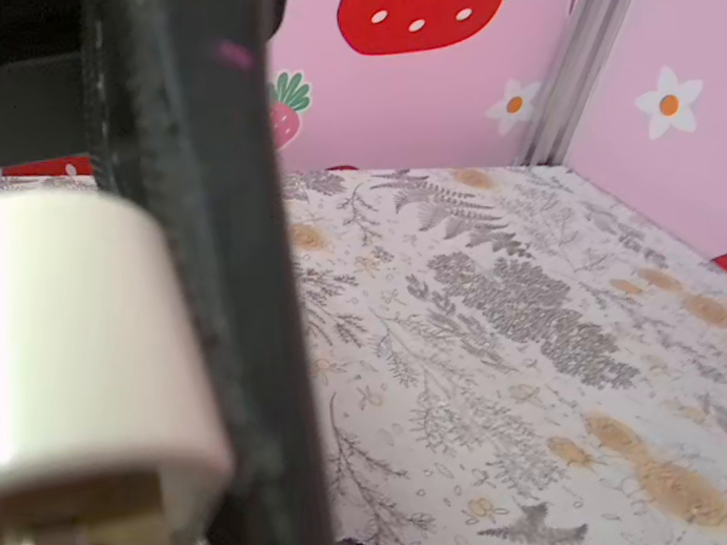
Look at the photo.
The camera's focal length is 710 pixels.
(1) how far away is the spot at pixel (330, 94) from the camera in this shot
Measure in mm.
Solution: Roughly 759 mm
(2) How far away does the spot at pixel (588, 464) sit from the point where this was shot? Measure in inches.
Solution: Roughly 19.1 in
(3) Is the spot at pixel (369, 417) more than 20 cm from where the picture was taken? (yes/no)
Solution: Yes
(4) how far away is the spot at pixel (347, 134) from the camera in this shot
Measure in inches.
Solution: Roughly 31.4 in
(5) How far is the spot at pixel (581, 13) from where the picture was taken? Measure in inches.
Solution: Roughly 33.2 in
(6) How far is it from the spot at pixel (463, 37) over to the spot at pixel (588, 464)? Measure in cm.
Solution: Roughly 45.6 cm
